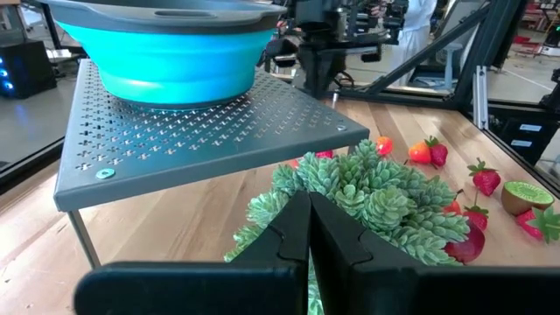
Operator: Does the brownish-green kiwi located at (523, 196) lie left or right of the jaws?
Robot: Right.
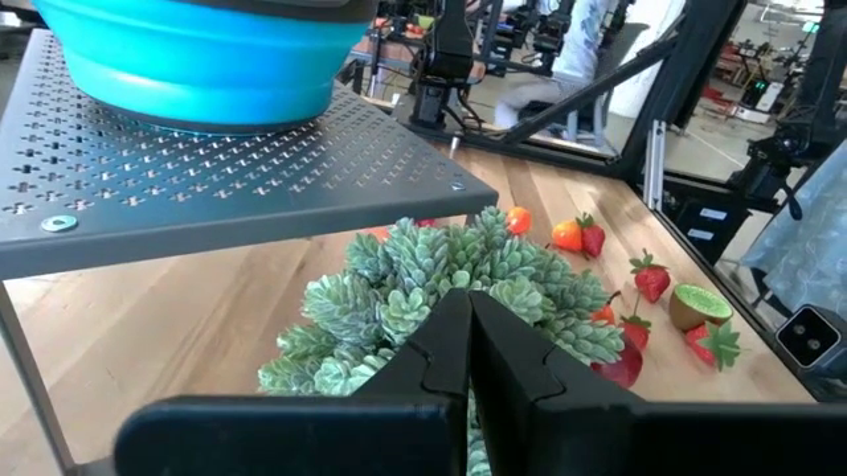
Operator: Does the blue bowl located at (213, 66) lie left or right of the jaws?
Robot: Left.
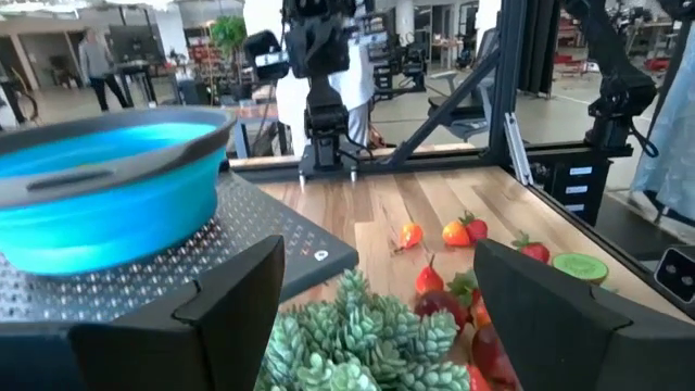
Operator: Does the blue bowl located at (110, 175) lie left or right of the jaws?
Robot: Left.
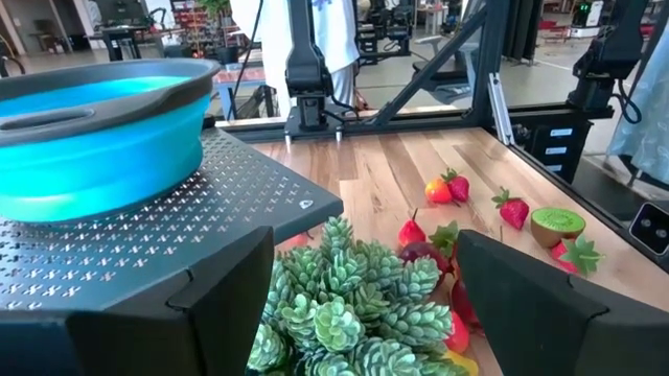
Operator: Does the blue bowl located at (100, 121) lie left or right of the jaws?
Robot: Left.
